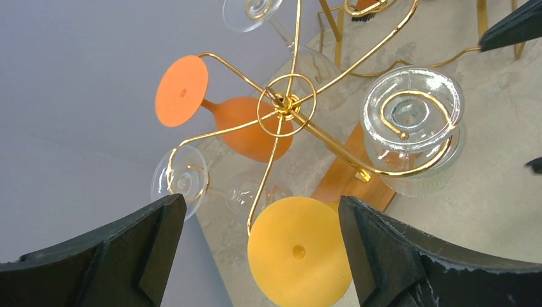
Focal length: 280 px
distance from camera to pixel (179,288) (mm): 526
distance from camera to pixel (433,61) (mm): 498
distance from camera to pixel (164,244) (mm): 119
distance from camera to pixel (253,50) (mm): 598
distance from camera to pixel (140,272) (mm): 97
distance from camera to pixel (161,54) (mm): 511
